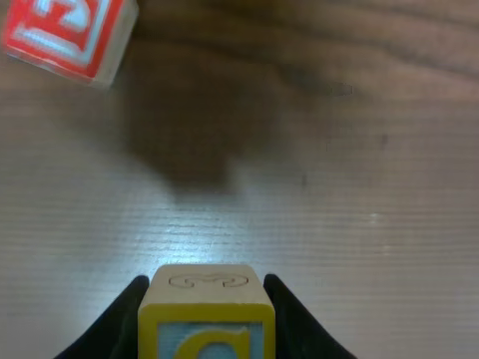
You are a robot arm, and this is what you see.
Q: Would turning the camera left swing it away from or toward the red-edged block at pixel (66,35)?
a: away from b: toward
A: b
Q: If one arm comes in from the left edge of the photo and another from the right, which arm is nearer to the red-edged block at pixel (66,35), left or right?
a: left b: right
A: a
